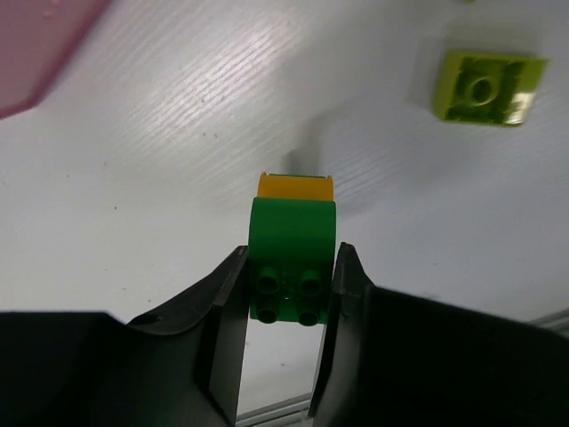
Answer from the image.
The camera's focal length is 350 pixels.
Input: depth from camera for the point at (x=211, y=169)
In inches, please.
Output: Maybe 8.6 inches.
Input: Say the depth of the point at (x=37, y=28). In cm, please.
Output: That's 18.3 centimetres.
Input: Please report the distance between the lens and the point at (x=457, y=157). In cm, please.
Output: 20.2 centimetres, roughly.
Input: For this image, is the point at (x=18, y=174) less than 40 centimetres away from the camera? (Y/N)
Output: Y
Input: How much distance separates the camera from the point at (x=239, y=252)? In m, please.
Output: The point at (x=239, y=252) sits about 0.135 metres away.
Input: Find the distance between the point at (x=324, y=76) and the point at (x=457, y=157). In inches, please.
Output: Around 3.5 inches, point to point.
